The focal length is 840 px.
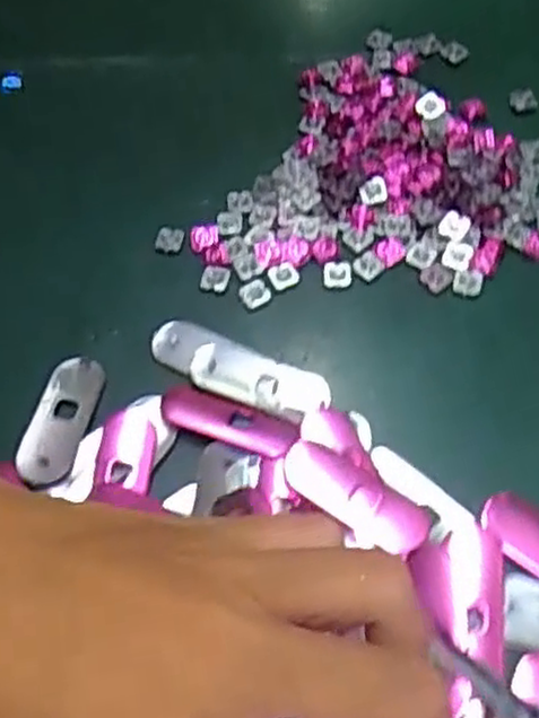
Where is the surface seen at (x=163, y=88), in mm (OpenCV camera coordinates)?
(-50, -126, 394)

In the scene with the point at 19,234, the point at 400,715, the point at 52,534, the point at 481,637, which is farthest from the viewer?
the point at 19,234

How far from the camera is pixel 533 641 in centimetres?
24.8

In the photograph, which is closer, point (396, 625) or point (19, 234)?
point (396, 625)

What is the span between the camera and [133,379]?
293 millimetres

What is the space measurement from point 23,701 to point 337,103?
0.887ft

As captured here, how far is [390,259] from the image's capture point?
0.318 meters

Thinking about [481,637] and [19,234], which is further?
[19,234]

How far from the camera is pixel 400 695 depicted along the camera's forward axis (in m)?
0.175

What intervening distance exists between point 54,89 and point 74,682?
300 mm

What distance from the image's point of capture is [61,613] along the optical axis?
0.580ft

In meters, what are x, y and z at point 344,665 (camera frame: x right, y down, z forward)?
(0.016, 0.065, 0.177)

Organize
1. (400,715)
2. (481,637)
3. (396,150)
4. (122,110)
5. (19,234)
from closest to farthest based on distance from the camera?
(400,715), (481,637), (396,150), (122,110), (19,234)

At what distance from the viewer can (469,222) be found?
0.323 m

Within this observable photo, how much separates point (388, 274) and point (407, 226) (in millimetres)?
22

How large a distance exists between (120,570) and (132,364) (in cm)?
12.1

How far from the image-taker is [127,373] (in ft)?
0.970

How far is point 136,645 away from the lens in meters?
0.172

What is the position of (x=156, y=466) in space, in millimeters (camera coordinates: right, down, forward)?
(-38, 36, 278)

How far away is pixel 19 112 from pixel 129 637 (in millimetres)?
296

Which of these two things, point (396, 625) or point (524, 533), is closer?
point (396, 625)

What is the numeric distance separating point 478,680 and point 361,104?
0.752ft

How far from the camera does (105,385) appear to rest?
0.294 meters
